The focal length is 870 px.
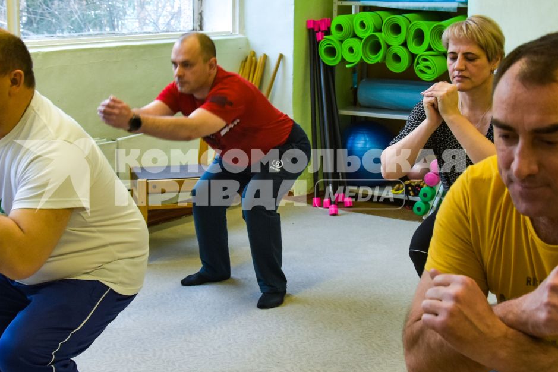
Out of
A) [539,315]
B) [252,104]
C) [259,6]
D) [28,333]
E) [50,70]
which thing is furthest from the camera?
[259,6]

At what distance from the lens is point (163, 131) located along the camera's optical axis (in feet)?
11.0

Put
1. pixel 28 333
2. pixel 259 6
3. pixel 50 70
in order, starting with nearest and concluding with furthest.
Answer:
pixel 28 333
pixel 50 70
pixel 259 6

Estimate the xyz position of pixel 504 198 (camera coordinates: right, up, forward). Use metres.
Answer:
(0.41, -0.02, 1.60)

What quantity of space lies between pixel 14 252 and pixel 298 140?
1994mm

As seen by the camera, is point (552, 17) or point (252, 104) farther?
point (552, 17)

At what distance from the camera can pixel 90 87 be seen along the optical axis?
4.67 metres

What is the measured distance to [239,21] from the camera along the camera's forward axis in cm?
582

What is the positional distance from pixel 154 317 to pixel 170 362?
49 centimetres

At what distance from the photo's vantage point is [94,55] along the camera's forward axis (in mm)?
4667

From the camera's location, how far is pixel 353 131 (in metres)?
5.76

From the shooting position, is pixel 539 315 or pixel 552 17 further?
pixel 552 17

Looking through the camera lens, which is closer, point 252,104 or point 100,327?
point 100,327

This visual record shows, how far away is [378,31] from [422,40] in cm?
30

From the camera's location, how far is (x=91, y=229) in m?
2.32

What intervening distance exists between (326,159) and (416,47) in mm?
1010

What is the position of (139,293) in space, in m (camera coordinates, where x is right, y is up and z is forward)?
(-0.63, -0.48, 3.91)

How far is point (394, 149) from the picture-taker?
3013 millimetres

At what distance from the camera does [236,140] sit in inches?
149

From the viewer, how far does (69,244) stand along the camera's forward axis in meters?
2.30

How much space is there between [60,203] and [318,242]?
277 cm

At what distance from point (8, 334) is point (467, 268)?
47.2 inches

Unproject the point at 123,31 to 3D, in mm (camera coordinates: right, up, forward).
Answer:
(-932, 922, 5180)
